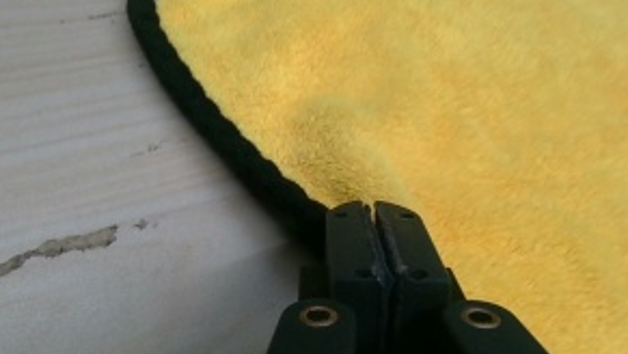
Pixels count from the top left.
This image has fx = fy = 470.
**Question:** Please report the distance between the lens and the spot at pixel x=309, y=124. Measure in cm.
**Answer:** 15.4 cm

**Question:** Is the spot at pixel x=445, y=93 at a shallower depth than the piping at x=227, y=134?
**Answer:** No

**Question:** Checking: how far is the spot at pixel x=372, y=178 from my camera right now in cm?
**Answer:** 13.8 cm

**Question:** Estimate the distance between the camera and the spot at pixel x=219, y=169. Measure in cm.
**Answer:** 13.7 cm

